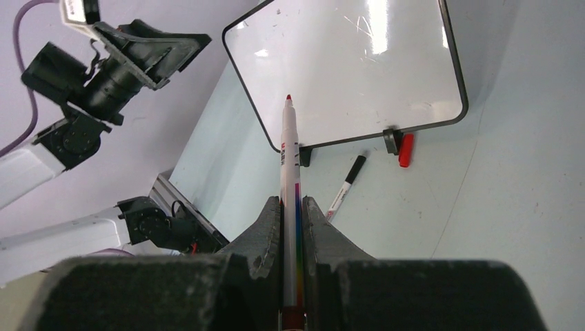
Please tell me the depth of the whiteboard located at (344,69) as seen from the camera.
14.4 in or so.
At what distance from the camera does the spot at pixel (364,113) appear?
That's 15.0 in.
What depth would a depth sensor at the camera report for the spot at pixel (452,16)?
About 15.5 in from the camera.
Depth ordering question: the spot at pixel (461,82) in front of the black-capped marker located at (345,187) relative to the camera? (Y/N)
Y
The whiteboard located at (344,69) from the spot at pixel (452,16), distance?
6.8 in
